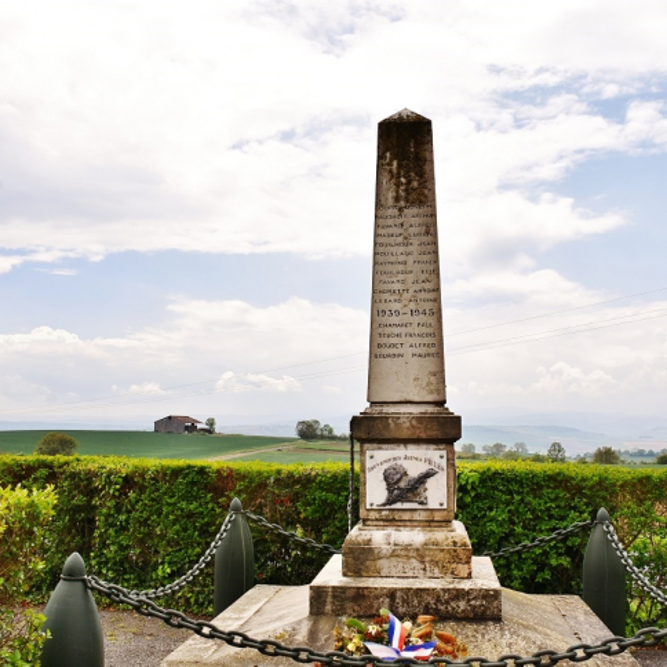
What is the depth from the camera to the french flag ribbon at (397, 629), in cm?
523.4
